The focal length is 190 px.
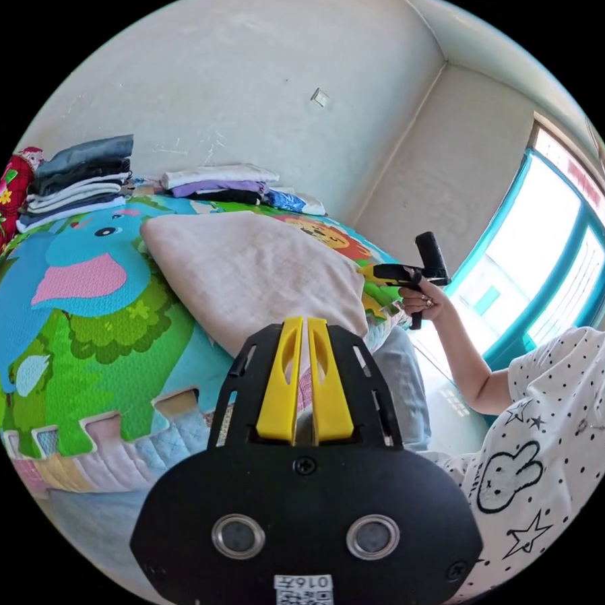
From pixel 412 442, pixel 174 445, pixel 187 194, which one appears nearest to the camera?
pixel 174 445

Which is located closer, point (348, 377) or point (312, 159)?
point (348, 377)

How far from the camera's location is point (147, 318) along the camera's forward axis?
18.5 cm

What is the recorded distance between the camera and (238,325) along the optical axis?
0.201 metres

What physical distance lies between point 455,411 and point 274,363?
6.561ft

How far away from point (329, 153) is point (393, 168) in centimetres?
83.1

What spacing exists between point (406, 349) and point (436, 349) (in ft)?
5.751

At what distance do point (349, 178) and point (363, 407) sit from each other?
182.9cm

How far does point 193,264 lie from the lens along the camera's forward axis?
0.766 feet

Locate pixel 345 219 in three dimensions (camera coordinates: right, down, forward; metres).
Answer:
(0.434, -0.864, 1.831)

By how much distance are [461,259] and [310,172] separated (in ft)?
4.737

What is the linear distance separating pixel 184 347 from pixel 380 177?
85.97 inches

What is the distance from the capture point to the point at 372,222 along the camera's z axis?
6.018 feet

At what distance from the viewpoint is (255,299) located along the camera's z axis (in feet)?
0.782

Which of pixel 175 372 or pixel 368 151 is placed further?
pixel 368 151

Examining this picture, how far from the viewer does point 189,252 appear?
24.7 centimetres

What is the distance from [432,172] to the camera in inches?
50.09

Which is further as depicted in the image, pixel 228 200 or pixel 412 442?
pixel 228 200

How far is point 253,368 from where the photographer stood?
0.082 m

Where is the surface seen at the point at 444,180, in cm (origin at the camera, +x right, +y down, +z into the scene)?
(127.0, -113.2, 121.5)

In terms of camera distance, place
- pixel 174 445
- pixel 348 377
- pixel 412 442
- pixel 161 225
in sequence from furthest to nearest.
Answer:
pixel 412 442 → pixel 161 225 → pixel 174 445 → pixel 348 377

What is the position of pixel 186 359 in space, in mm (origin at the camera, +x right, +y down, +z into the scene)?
(-125, 59, 175)

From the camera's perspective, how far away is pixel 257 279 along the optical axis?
26.7 cm
